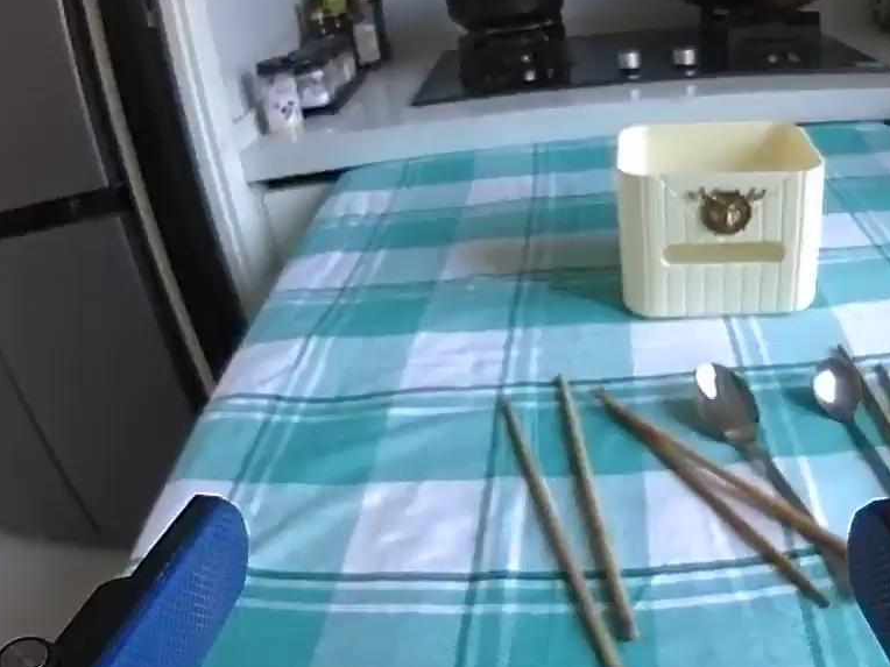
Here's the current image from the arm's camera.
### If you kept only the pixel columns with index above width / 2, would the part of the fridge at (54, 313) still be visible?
No

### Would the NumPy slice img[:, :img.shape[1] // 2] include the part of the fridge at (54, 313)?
Yes

